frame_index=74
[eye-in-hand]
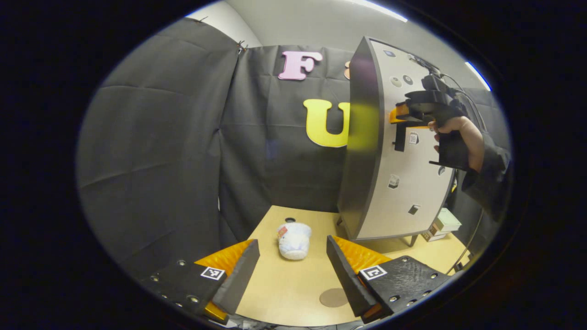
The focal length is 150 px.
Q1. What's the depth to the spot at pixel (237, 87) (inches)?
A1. Roughly 33.4 in

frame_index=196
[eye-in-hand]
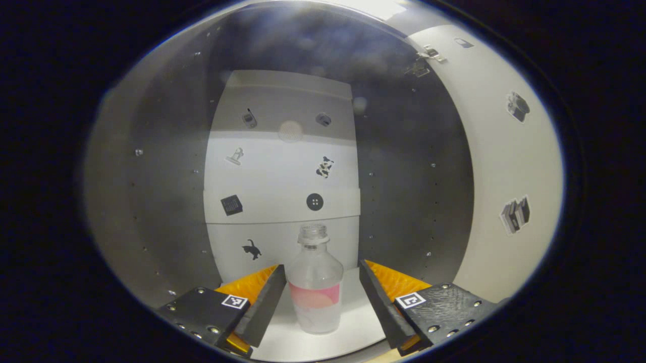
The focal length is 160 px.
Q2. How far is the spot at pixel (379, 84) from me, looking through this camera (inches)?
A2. Roughly 11.9 in

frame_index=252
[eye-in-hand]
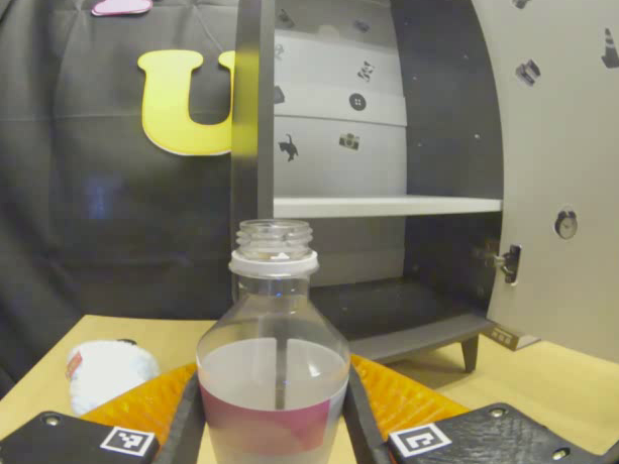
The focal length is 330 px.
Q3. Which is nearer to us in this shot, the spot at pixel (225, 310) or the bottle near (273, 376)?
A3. The bottle near (273, 376)

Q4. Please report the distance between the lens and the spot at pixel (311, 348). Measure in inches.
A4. Roughly 4.3 in

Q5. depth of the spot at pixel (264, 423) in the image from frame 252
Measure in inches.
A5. Roughly 4.0 in

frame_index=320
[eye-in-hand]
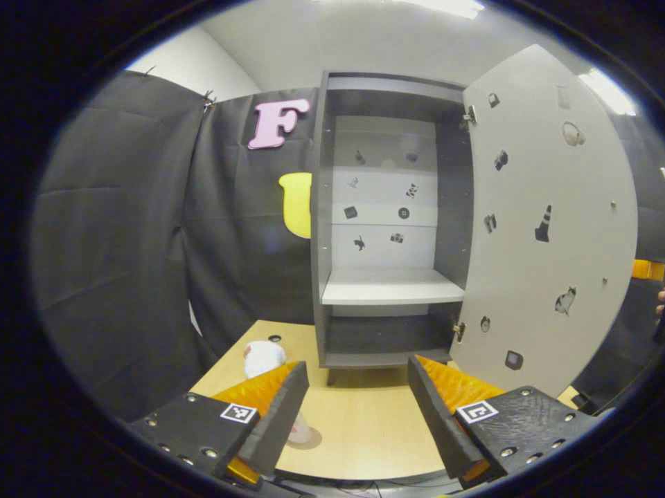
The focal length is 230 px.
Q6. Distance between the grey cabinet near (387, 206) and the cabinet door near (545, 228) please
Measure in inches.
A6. Roughly 21.5 in

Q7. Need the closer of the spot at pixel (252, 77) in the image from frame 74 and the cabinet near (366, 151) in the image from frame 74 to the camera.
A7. The cabinet near (366, 151) in the image from frame 74

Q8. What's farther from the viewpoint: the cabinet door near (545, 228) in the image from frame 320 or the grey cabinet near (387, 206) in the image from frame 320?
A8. The grey cabinet

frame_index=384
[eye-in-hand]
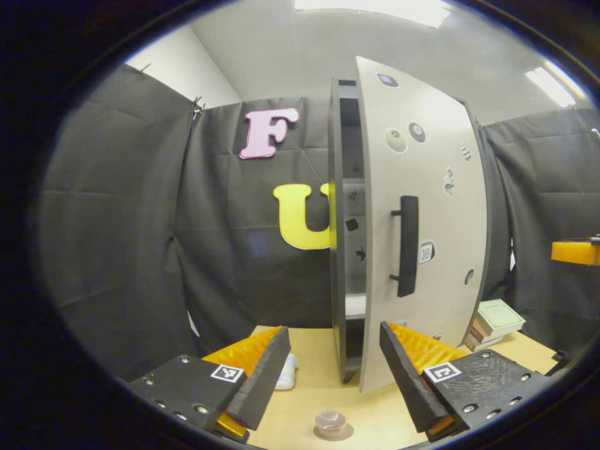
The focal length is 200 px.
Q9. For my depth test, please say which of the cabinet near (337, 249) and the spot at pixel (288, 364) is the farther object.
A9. The spot at pixel (288, 364)

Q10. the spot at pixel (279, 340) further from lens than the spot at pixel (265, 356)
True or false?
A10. True

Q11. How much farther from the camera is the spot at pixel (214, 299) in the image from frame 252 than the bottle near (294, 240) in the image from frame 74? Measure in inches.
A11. 12.2 in

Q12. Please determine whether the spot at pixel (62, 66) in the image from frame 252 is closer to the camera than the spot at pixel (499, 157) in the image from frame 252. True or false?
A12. False

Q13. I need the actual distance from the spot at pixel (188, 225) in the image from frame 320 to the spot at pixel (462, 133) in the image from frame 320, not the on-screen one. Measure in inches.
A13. Roughly 48.0 in

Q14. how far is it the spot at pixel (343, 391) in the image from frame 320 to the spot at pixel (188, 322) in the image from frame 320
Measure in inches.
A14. Roughly 34.1 in

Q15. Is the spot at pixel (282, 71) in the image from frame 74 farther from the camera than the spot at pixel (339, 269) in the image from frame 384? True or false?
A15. True

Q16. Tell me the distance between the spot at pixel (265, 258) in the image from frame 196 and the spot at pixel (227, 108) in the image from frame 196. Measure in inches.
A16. Roughly 16.1 in

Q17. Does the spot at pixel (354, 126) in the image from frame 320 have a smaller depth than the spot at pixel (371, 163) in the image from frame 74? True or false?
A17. False

